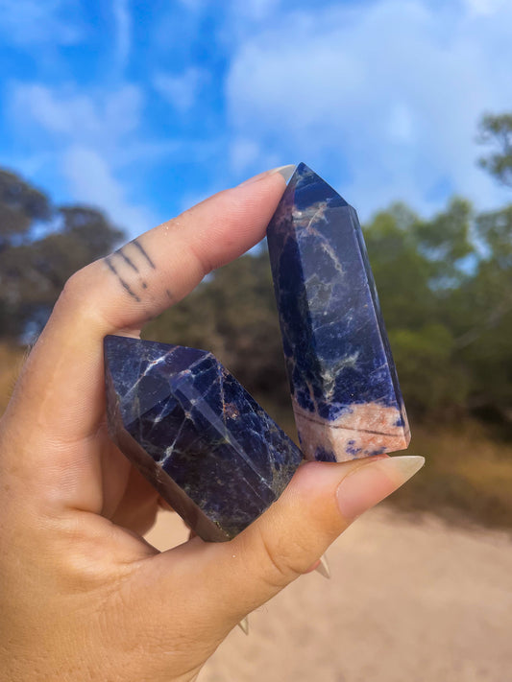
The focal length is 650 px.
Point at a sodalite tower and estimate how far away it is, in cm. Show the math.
Position in the image: (333, 327)
Opposite edges: (299, 166), (359, 457)
Apparent size = √((359 − 299)² + (457 − 166)²) = 297 px
True size ≈ 7.3 cm
Depth = focal length × true size ÷ apparent size = 650 × 7.3 ÷ 297 = 16.0 cm
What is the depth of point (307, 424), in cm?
16.6
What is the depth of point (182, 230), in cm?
16.8
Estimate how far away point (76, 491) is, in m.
0.154
